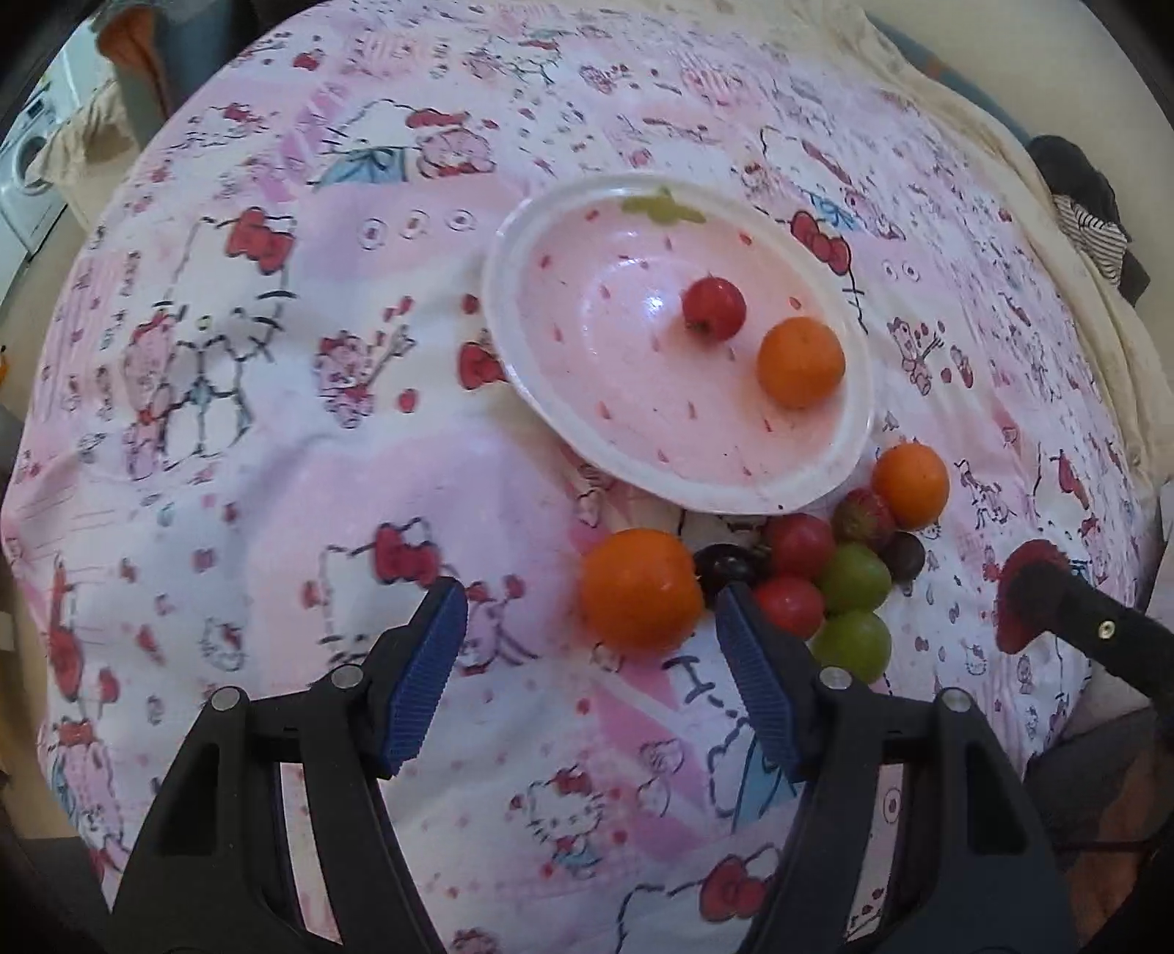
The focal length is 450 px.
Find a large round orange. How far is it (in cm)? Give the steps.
Position in the image: (642, 601)
Opposite edges: (641, 528), (641, 653)
Size in the image = 653 - 528 = 125 px
Real size: about 4.0 cm
Depth = focal length * real size / size in the image = 450 * 4.0 / 125 = 14.4 cm
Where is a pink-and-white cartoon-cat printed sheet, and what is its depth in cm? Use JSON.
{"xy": [279, 425], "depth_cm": 14.6}
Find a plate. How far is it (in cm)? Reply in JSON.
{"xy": [588, 269], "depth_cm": 21.1}
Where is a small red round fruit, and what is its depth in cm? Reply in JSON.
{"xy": [711, 303], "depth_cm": 19.4}
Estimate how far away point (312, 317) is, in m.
0.164
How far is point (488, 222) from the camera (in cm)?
19.2
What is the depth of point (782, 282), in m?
0.231
